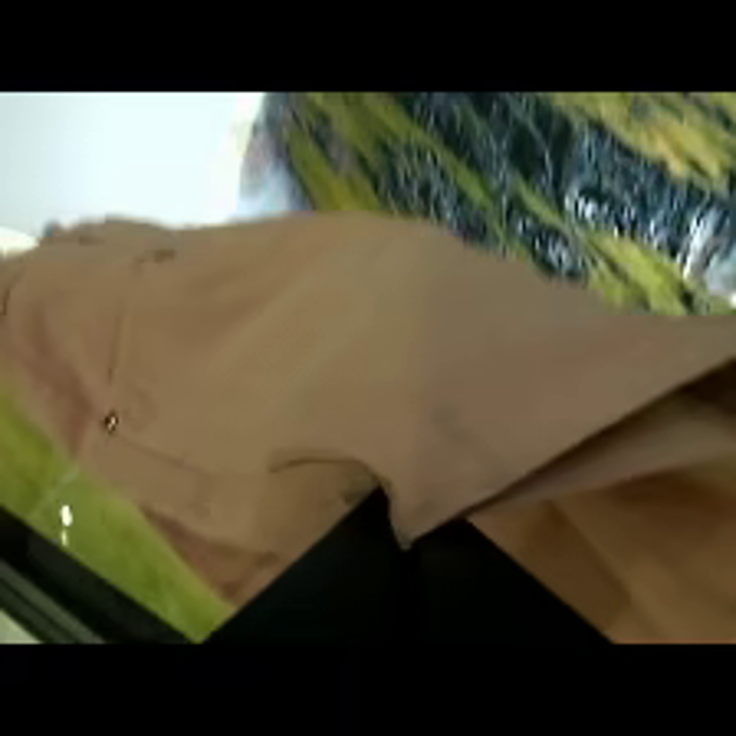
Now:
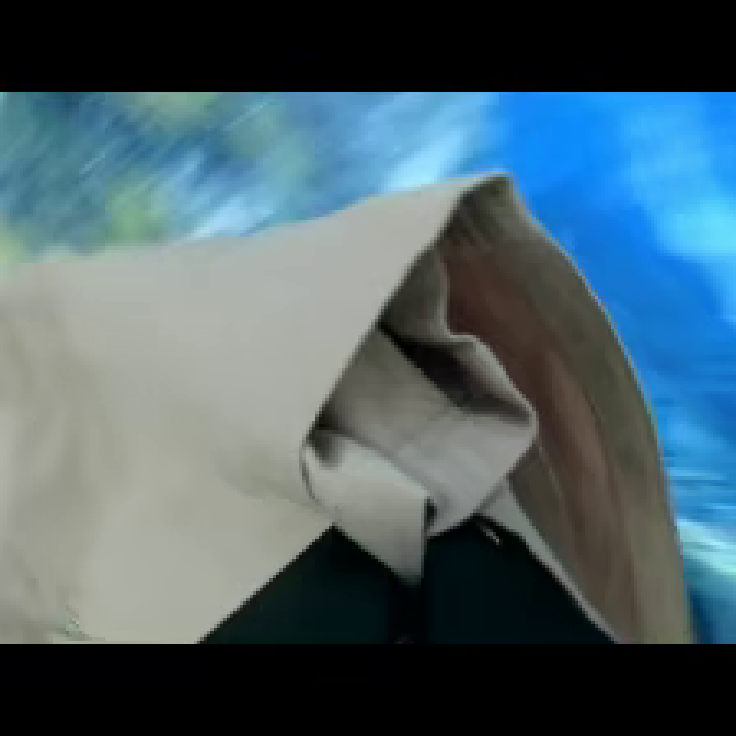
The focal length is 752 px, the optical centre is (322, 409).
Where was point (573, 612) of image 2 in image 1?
on the gripper
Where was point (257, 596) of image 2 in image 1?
on the gripper
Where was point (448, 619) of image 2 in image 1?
on the gripper
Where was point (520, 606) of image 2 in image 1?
on the gripper
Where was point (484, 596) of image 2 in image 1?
on the gripper
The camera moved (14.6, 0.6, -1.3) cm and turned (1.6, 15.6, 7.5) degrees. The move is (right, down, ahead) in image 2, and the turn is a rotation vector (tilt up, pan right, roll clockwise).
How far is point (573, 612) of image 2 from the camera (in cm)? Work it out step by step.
Same point in image 1: it moves with the camera, so can't triangulate
Estimated depth ≈ 10.6 cm
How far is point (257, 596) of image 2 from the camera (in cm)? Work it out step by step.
Same point in image 1: it moves with the camera, so can't triangulate
Estimated depth ≈ 11.2 cm
